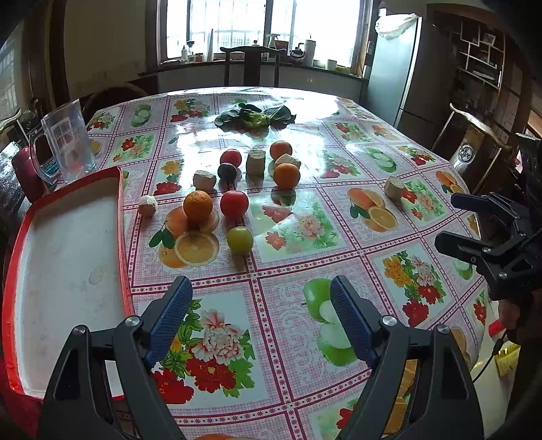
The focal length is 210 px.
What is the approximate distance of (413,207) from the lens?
28.2 centimetres

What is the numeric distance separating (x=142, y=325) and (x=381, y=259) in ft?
0.782

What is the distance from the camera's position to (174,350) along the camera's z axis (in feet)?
0.443

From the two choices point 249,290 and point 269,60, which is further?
point 269,60

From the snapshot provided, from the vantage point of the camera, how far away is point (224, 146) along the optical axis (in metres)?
0.355

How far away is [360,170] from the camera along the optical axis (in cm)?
34.1

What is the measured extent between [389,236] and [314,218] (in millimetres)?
106

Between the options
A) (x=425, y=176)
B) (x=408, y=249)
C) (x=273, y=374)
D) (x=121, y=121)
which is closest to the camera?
(x=273, y=374)

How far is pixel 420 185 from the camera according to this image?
30.8cm

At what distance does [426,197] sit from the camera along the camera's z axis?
0.291m

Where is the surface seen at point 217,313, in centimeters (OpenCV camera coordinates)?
(-3.7, 7.7, 16.2)

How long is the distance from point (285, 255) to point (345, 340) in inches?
4.06

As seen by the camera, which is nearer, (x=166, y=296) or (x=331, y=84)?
(x=166, y=296)

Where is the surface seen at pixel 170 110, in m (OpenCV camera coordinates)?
(-0.216, -0.268, 0.415)

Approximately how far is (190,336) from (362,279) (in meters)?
0.174

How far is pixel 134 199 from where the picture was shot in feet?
0.820

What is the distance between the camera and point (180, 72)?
46.96 inches

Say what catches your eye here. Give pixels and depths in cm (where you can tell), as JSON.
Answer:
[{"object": "fridge", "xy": [396, 71], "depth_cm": 99.7}, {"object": "red-rimmed white tray", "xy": [67, 271]}, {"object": "red cup", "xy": [25, 169]}, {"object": "green fruit", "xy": [239, 239], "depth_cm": 19.5}, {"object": "clear plastic jug", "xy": [69, 142]}]
